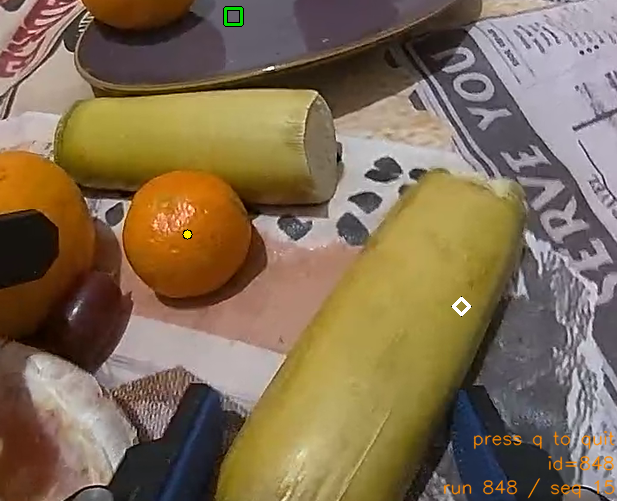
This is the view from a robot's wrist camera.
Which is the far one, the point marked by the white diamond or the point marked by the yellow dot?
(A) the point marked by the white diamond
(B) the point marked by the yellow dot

B

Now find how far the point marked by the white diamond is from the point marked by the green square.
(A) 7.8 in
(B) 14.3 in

A

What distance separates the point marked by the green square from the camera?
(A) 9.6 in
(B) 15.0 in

A

